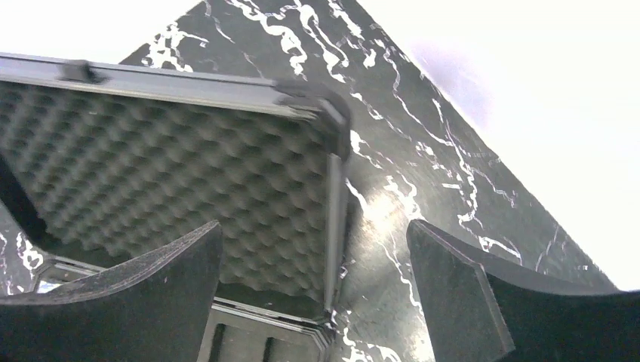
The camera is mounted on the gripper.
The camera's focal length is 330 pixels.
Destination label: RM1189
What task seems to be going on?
Possibly opening or closing a case
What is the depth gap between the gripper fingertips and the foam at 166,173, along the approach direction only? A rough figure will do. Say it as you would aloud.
ten centimetres
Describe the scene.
An open dark case with bumpy egg-crate foam in its lid sits on a black, white-veined marble-look surface. Two dark gripper fingers reach in from the bottom of the view, and there are plain white areas at the upper left and on the right.
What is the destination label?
The destination label is RM1189.
